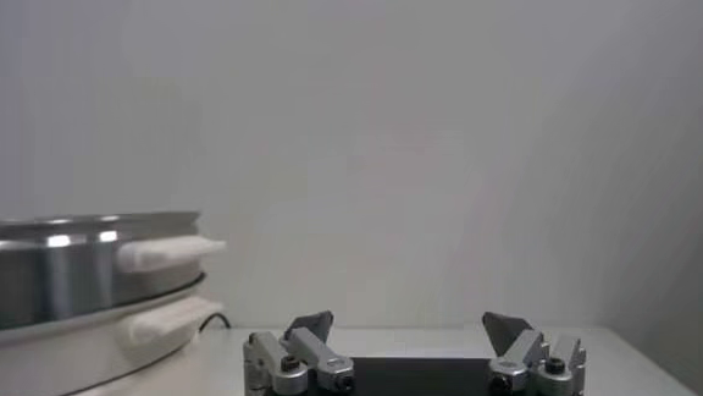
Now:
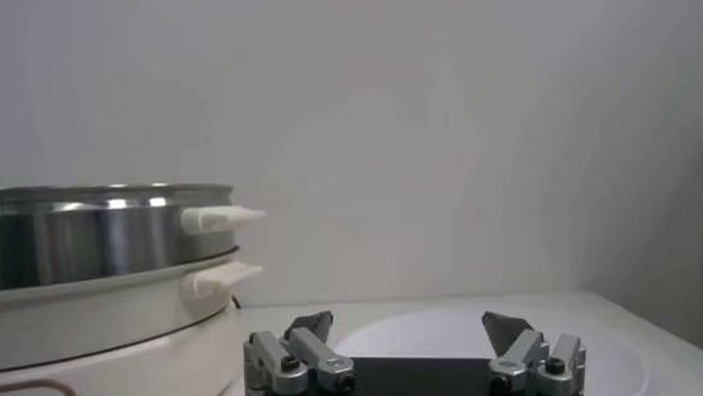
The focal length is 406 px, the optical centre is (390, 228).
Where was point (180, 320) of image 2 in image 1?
[114, 370]
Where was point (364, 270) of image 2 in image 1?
[359, 294]
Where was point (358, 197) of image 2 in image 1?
[354, 216]
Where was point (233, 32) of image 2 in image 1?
[229, 39]
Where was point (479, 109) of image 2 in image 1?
[487, 124]
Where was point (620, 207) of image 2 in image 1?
[646, 235]
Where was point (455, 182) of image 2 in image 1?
[460, 203]
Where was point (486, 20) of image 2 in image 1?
[498, 26]
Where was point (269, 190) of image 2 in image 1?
[262, 205]
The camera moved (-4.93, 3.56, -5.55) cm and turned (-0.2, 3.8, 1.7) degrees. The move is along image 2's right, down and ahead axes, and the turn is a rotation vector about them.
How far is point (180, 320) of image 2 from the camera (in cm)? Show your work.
Match in image 1: (114, 370)
Lens distortion: small
With the camera's turn undone = (114, 370) rotated by (0.2, -3.8, -1.7) degrees = (78, 384)
Disparity in x = 78 - 180 = -102 px
Pixels from centre = 78 - 390 = -312 px
Depth = (focal length * move right - pixels from centre * move ahead) / disparity = (406 * (-4.93) - (-312) * (-5.55)) / (-102) = (-2001.58 - 1731.6) / (-102) = -3733.18 / (-102) = 36.6 cm
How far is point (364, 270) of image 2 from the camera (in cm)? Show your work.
Match in image 1: (359, 294)
Lens distortion: small
With the camera's turn undone = (359, 294) rotated by (0.2, -3.8, -1.7) degrees = (334, 294)
Disparity in x = 334 - 364 = -30 px
Pixels from centre = 334 - 390 = -56 px
Depth = (focal length * move right - pixels from centre * move ahead) / disparity = (406 * (-4.93) - (-56) * (-5.55)) / (-30) = (-2001.58 - 310.8) / (-30) = -2312.38 / (-30) = 77.1 cm
